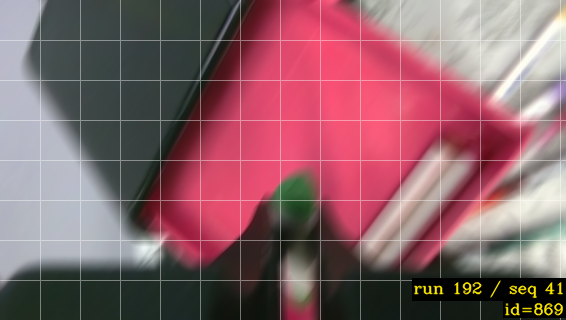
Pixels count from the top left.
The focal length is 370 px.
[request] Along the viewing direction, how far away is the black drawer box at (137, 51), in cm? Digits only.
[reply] 22.2
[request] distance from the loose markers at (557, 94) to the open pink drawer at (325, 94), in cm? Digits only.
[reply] 16.6
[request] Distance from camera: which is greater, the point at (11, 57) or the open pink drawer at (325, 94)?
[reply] point at (11, 57)
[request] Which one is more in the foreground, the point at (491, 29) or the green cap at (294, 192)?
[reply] green cap at (294, 192)
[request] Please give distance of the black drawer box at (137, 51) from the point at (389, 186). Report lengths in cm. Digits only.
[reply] 16.8
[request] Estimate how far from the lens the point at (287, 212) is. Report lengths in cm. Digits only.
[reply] 11.4
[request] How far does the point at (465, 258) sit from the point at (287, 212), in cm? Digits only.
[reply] 21.9
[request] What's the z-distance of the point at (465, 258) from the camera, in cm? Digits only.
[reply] 27.3
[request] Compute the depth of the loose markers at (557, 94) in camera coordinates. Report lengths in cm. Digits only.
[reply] 24.1
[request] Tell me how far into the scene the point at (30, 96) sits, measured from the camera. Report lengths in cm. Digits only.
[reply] 50.1
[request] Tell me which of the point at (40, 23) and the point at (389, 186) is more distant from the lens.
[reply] point at (40, 23)
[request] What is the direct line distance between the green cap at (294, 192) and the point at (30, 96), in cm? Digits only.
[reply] 52.0
